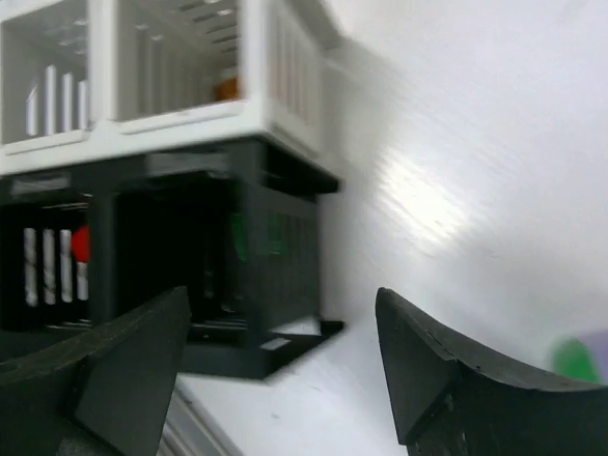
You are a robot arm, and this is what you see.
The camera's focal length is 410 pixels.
The white bin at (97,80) — depth? Roughly is fine.
Looks like 209 millimeters.
Is it a move to the right to line the TCP up with the white bin?
No
